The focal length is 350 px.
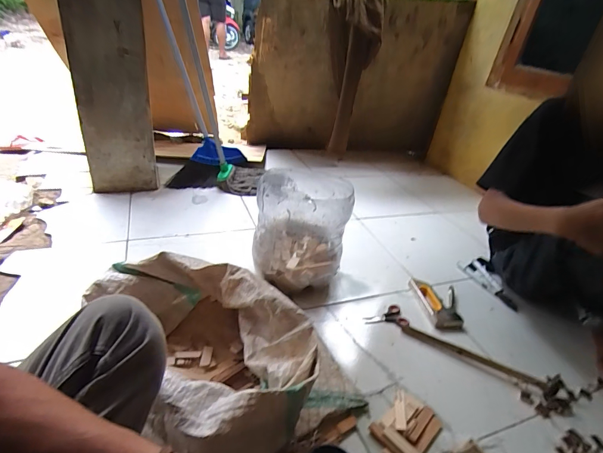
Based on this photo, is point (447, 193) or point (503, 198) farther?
point (447, 193)

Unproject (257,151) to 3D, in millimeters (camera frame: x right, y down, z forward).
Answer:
(-218, -373, 1742)

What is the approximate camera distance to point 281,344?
63.2 cm

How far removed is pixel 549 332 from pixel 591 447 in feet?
1.01

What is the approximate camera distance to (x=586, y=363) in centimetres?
82.0

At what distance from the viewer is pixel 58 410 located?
33.7cm

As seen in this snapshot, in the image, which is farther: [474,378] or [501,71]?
[501,71]

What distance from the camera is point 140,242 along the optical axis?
104.2cm

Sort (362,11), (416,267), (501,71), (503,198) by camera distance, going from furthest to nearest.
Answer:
(501,71)
(362,11)
(416,267)
(503,198)

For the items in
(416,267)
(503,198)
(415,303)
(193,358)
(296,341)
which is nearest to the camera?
(296,341)

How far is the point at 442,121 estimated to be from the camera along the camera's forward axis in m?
1.90

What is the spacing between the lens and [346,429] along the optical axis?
2.062 feet

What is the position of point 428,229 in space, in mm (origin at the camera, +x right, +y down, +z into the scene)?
(465, 12, 1284)

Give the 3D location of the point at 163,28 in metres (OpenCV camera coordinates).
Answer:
(-0.519, -0.743, 1.314)

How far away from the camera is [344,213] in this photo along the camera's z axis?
83.6 cm

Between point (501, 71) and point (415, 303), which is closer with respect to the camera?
point (415, 303)

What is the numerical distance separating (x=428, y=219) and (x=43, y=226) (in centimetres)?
129.9

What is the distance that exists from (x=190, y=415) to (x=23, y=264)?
707 millimetres

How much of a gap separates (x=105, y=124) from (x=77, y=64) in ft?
0.60

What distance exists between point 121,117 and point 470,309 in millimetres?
1222

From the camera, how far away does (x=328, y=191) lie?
3.114 ft

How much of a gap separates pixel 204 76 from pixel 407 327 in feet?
4.17

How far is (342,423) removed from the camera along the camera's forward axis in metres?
0.63
